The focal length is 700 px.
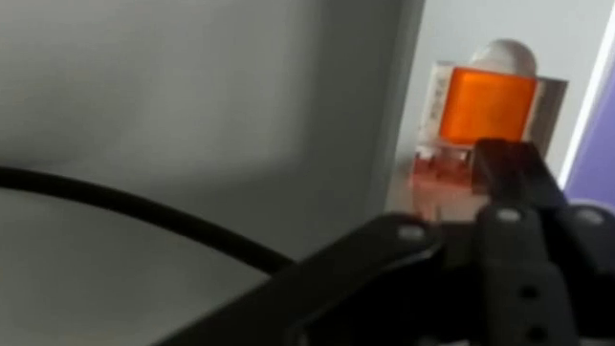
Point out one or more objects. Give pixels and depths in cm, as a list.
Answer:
- orange switch (488, 106): 17.1 cm

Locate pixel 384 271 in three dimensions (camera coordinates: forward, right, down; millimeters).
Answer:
(110, 12, 15)

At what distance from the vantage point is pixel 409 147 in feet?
0.582

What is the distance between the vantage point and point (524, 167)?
148 millimetres

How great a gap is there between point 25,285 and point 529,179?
0.639ft

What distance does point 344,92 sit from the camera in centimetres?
21.4

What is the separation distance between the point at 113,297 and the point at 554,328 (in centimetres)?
20.4

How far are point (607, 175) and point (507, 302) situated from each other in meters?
0.141

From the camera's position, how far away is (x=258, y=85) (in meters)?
0.216

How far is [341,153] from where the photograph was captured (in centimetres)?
22.5

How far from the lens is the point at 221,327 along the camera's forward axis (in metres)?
0.100

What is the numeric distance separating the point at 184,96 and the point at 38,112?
0.047m

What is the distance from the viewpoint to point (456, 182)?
18.0 centimetres

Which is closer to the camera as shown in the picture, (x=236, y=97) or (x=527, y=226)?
(x=527, y=226)

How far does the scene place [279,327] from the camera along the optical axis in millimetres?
99

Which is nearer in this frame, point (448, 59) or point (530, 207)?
point (530, 207)

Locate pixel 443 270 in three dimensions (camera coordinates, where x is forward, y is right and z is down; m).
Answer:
(0.122, 0.024, 0.017)

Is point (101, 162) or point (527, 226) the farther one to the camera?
point (101, 162)
